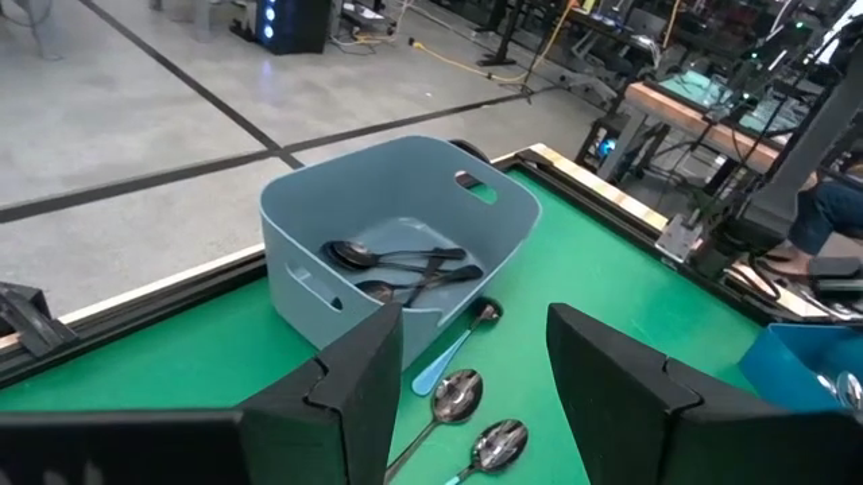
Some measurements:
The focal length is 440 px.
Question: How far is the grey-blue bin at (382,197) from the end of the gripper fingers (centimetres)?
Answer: 42.6 centimetres in a straight line.

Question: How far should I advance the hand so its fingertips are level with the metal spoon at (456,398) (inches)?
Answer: The metal spoon at (456,398) is 8.7 inches ahead.

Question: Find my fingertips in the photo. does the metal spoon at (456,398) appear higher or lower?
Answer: In the photo, the metal spoon at (456,398) appears lower than the fingertips.

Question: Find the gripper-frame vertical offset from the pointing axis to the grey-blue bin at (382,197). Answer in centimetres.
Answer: Move 6.7 centimetres down.

